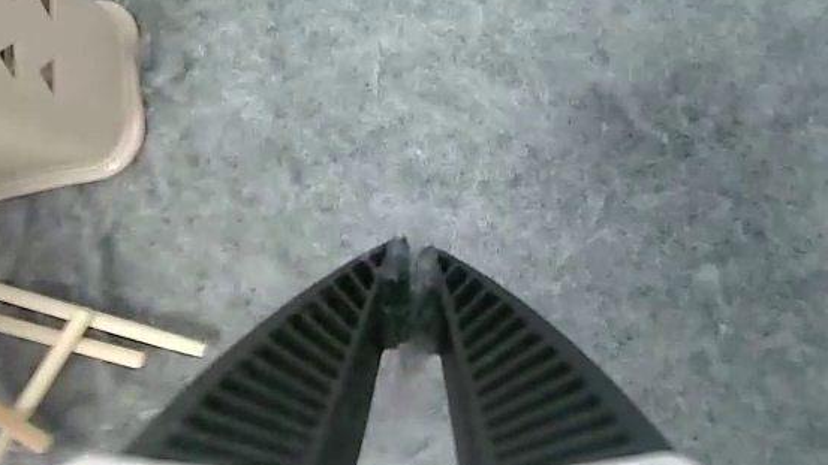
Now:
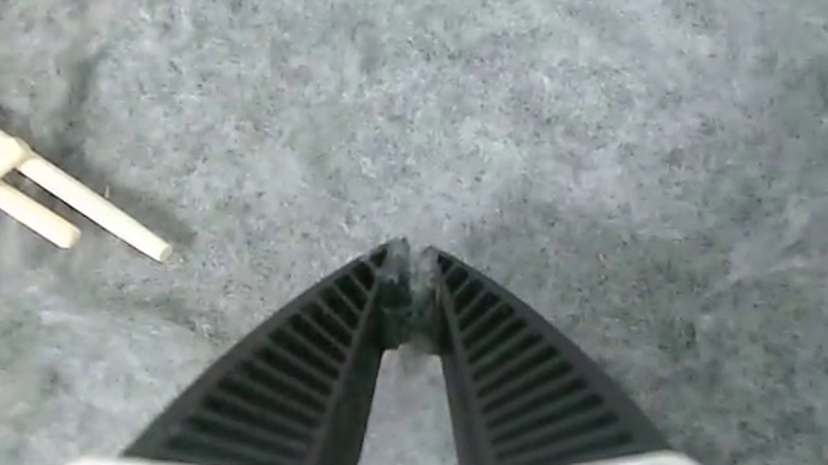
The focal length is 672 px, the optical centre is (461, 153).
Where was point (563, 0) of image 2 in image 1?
[415, 89]
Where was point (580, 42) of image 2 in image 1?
[433, 117]
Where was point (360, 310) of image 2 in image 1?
on the gripper
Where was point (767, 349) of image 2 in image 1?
[599, 289]
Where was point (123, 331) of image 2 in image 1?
hidden
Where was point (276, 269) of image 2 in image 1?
hidden
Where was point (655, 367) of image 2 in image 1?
hidden
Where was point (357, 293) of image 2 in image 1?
on the gripper
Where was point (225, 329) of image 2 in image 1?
hidden
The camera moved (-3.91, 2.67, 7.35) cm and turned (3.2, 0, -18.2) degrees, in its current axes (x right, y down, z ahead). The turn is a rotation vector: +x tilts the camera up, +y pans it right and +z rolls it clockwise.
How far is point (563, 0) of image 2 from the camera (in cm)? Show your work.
In image 1: (415, 89)
Lens distortion: small
With the camera's turn undone = (415, 89) rotated by (-3.2, 0, 18.2) degrees = (431, 115)
Shift in x = 431 - 563 = -132 px
Pixels from centre = 431 - 461 = -30 px
Depth = (focal length × move right - pixels from centre × move ahead) / shift = (672 × (-3.91) - (-30) × 7.35) / (-132) = (-2627.52 - (-220.5)) / (-132) = -2407.02 / (-132) = 18.2 cm
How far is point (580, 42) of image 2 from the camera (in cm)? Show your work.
In image 1: (433, 117)
Lens distortion: small
With the camera's turn undone = (433, 117) rotated by (-3.2, 0, 18.2) degrees = (440, 147)
Shift in x = 440 - 580 = -140 px
Pixels from centre = 440 - 461 = -21 px
Depth = (focal length × move right - pixels from centre × move ahead) / shift = (672 × (-3.91) - (-21) × 7.35) / (-140) = (-2627.52 - (-154.35)) / (-140) = -2473.17 / (-140) = 17.7 cm
